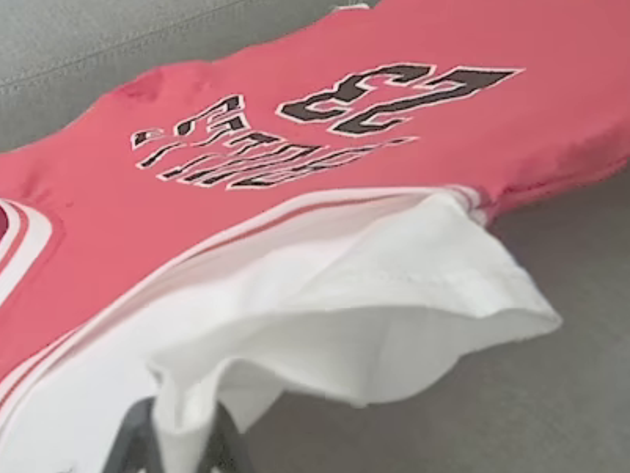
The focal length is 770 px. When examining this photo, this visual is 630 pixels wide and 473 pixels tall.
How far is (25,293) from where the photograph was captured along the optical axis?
25.2 centimetres

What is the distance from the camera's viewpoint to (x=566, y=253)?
0.296m

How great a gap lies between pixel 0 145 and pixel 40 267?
0.347 metres

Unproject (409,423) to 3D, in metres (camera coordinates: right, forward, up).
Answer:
(0.028, 0.232, -0.056)

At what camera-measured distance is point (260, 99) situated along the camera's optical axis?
41.0 cm

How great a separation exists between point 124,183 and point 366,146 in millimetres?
103

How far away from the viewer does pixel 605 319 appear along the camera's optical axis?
269 mm

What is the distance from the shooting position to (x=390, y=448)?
0.226 meters

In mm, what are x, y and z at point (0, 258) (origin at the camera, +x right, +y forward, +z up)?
(-116, 273, -7)

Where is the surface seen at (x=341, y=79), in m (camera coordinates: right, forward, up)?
(0.012, 0.413, 0.078)

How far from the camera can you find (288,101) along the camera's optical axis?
1.316 feet

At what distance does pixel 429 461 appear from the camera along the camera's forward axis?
0.731 ft

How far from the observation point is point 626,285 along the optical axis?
28.3cm

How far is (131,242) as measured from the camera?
0.277m

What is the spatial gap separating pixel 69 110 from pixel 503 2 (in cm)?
32.4
